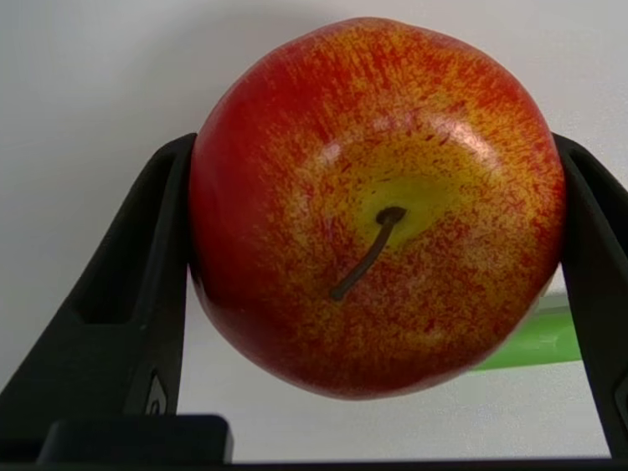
[request] Width of the apple please. Use meters. Round it. Tell me briefly.
[reply] Approximately 0.07 m.
[request] the depth at the apple? Use meters. Round it. Tell me briefly.
[reply] 0.09 m.
